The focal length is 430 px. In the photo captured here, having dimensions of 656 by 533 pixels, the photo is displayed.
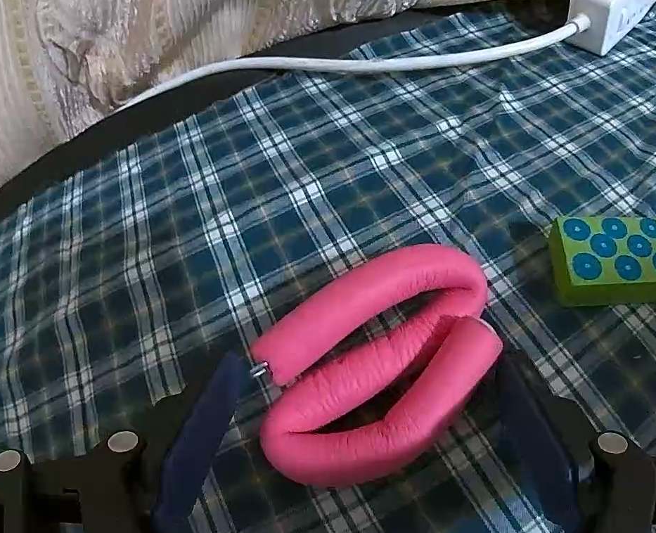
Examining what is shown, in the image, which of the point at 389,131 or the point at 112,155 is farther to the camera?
the point at 112,155

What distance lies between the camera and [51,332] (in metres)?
0.159

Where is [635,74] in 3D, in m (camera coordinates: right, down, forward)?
(0.191, -0.119, 0.200)

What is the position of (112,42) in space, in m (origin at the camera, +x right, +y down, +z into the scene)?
(-0.131, -0.128, 0.208)

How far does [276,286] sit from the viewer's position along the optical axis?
0.510ft

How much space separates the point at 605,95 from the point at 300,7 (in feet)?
0.620

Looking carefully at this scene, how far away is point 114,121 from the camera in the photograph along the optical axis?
0.244 m

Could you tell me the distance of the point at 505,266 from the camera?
0.471ft

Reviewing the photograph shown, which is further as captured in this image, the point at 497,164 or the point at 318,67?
the point at 318,67

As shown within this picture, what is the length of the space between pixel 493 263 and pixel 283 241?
0.079m

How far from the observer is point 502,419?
0.346 feet

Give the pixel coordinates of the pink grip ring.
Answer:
[377, 366]

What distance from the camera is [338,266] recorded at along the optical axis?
0.514ft

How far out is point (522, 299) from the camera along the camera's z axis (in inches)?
5.31

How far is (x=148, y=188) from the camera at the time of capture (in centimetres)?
20.2

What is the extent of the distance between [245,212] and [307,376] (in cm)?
8.5

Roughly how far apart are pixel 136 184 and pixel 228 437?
141mm

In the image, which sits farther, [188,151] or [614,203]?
[188,151]
